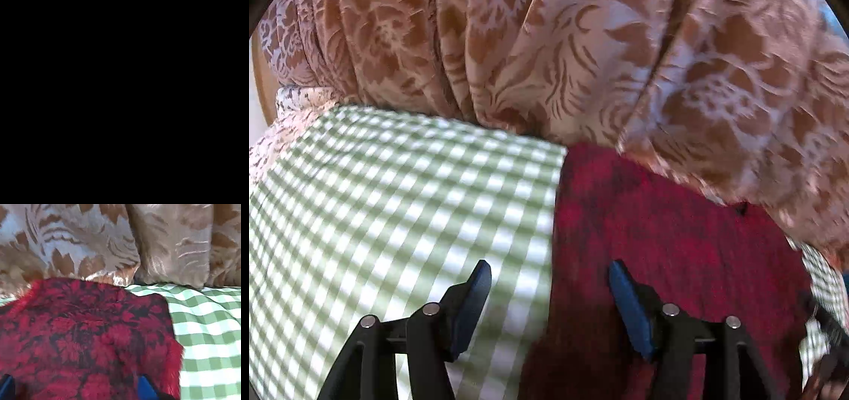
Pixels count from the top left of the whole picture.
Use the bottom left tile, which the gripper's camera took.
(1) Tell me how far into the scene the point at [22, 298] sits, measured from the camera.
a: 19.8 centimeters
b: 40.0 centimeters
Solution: a
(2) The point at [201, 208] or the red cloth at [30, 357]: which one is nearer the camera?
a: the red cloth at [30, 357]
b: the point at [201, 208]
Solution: a
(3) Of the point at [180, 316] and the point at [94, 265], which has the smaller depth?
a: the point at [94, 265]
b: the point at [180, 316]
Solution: b
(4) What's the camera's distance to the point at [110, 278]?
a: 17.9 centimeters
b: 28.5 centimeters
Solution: b
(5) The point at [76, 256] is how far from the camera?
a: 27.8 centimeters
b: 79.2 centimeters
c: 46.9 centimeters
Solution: a
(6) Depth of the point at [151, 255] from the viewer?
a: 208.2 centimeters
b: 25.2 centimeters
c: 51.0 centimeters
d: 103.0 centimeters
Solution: b
